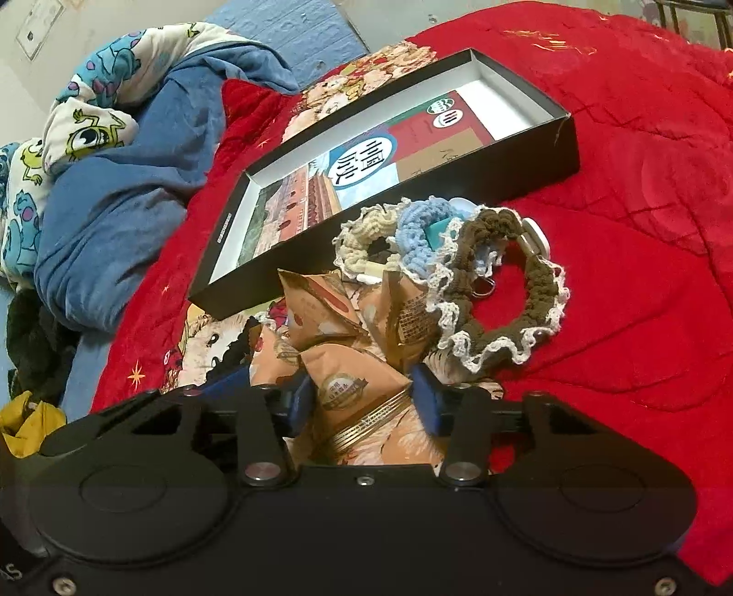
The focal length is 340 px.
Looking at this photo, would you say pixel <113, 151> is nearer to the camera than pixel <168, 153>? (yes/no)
yes

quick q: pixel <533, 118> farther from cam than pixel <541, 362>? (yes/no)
yes

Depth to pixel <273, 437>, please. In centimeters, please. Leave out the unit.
6.9

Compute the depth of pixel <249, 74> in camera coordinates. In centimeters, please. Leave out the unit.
66.5

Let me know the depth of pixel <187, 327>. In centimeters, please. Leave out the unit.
31.6

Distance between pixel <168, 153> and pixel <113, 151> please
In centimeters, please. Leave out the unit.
12.5

